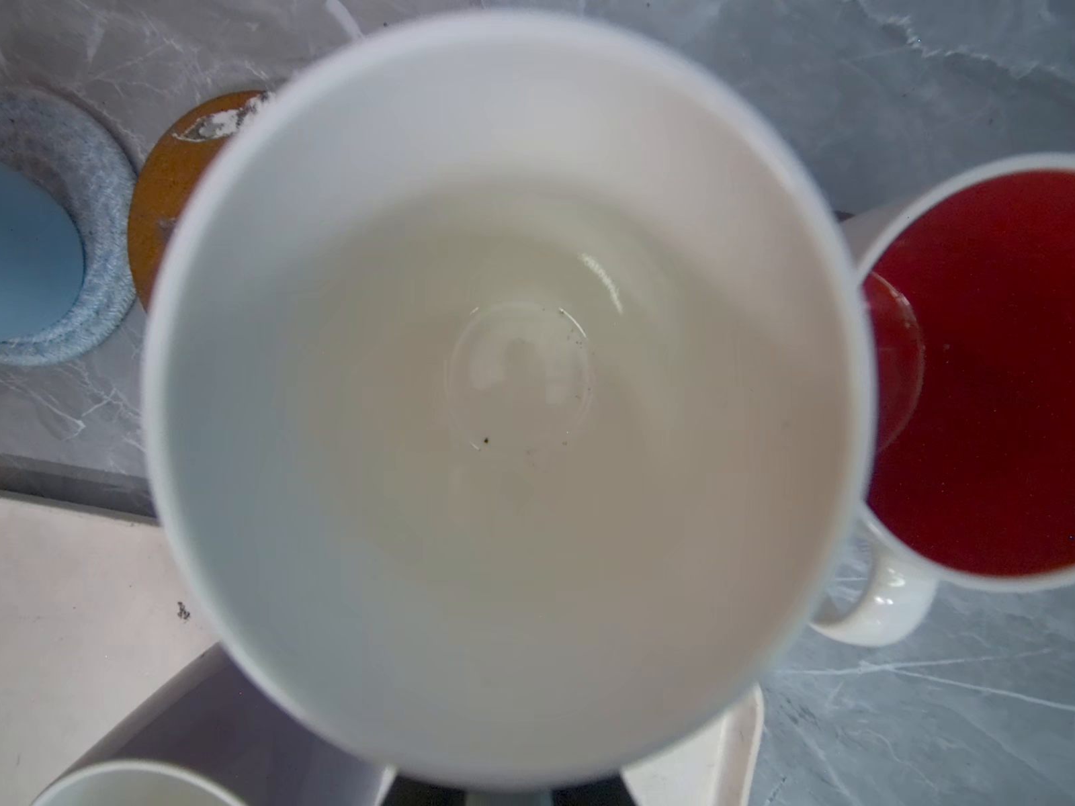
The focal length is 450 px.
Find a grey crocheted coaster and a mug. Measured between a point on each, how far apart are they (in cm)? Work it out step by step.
Grey crocheted coaster: at (30, 129), depth ≈ 18.9 cm
Mug: at (1024, 482), depth ≈ 11.9 cm
Difference in the image plane ≈ 35.9 cm
Depth difference = 18.9 − 11.9 = 7.0 cm
Straight-line distance = √(difference in the image plane² + depth difference²) = √(35.9² + 7.0²) = 36.6 cm
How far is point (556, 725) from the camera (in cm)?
6.1
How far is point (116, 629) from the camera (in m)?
0.206
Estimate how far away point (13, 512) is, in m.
0.204
